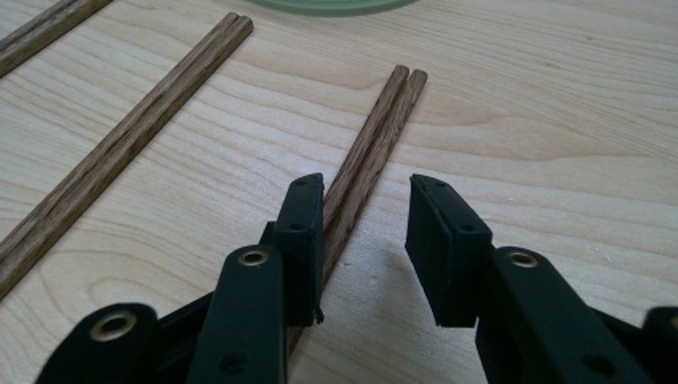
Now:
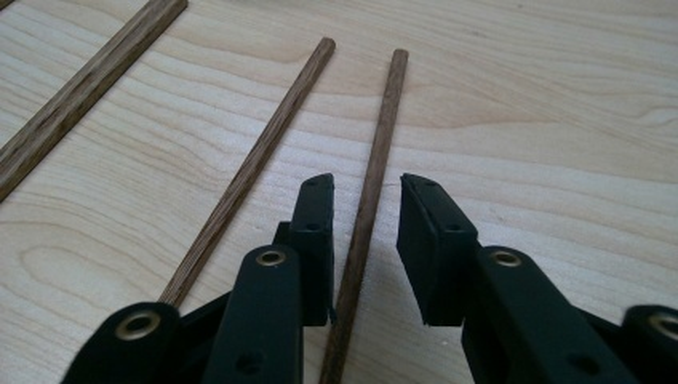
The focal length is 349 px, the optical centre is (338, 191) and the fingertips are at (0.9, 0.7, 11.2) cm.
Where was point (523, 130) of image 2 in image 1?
[614, 164]
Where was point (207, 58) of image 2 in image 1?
[276, 83]
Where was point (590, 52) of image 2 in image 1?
[671, 84]
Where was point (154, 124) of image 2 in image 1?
[225, 148]
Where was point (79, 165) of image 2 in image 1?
[148, 191]
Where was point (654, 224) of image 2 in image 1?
out of view
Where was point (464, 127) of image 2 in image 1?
[552, 160]
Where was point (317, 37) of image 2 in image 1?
[387, 65]
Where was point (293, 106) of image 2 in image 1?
[374, 134]
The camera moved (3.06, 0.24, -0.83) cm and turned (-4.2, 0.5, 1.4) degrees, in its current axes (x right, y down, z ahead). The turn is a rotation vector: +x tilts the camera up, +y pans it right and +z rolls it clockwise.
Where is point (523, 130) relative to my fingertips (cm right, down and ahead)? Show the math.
In image 1: (614, 164)
Lens distortion: small
Without the rotation = (614, 164) rotated by (4.2, -0.5, -1.4) degrees = (611, 132)
Parallax in x = 611 - 523 = 88 px
Pixels from centre = 611 - 338 = 273 px
Depth = (focal length * move right - pixels from centre * move ahead) / parallax = (349 * 3.06 - 273 * (-0.83)) / 88 = (1067.94 - (-226.59)) / 88 = 1294.53 / 88 = 14.7 cm
Right of the camera = (x - centre x) * depth / focal length = (523 - 338) * 14.7 / 349 = 7.8 cm
Down from the camera = (y - centre y) * depth / focal length = (130 - 191) * 14.7 / 349 = -2.6 cm
From the fingertips = (right, down, depth) - fingertips = (7.8, -2.6, 14.7) - (0.9, 0.7, 11.2) = (6.9, -3.3, 3.5) cm
If I closed now, would that point be between the fingertips? no
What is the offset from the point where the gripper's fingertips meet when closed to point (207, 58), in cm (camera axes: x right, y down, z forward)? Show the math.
In image 1: (276, 83)
Lens distortion: small
Without the rotation = (276, 83) rotated by (4.2, -0.5, -1.4) degrees = (268, 56)
Parallax in x = 268 - 207 = 61 px
Pixels from centre = 268 - 338 = -70 px
Depth = (focal length * move right - pixels from centre * move ahead) / parallax = (349 * 3.06 - (-70) * (-0.83)) / 61 = (1067.94 - 58.1) / 61 = 1009.84 / 61 = 16.6 cm
Right of the camera = (x - centre x) * depth / focal length = (207 - 338) * 16.6 / 349 = -6.2 cm
Down from the camera = (y - centre y) * depth / focal length = (58 - 191) * 16.6 / 349 = -6.3 cm
From the fingertips = (right, down, depth) - fingertips = (-6.2, -6.3, 16.6) - (0.9, 0.7, 11.2) = (-7.1, -7.0, 5.4) cm
If I closed now, would that point be between the fingertips? no
